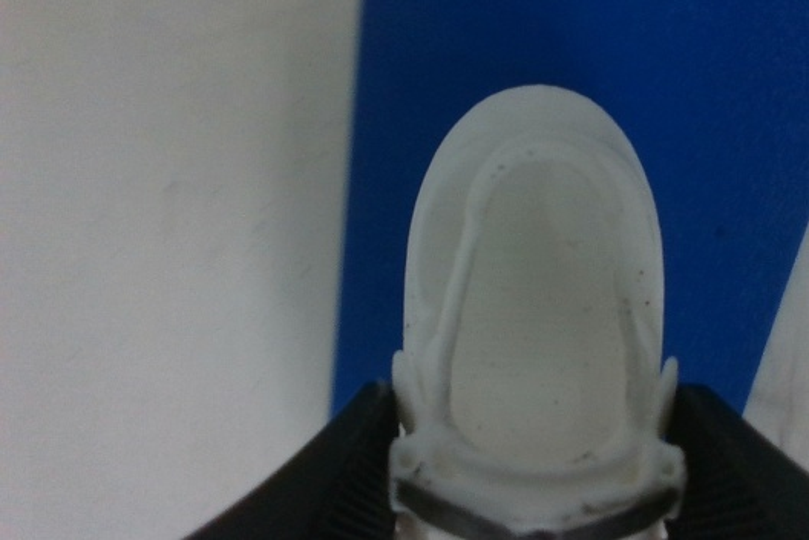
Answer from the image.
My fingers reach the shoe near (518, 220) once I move 0.1cm to the left, 3.7cm up and 1.7cm forward.
